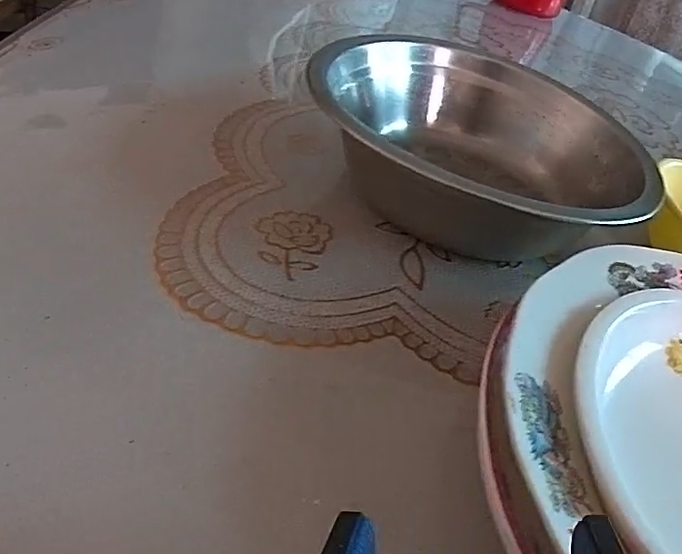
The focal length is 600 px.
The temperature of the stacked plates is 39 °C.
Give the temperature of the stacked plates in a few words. 39 °C
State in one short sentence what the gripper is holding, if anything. The gripper doesn't appear to be holding anything.
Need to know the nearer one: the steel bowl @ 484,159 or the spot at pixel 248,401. the spot at pixel 248,401
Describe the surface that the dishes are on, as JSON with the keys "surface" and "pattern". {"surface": "table with a light-coloured covering", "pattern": "flowers and scalloped borders"}
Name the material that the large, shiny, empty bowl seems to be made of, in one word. Metal
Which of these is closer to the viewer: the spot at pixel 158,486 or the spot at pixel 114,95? the spot at pixel 158,486
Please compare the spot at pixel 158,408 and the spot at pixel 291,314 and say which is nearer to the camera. the spot at pixel 158,408
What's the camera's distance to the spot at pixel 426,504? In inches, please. 6.6 inches
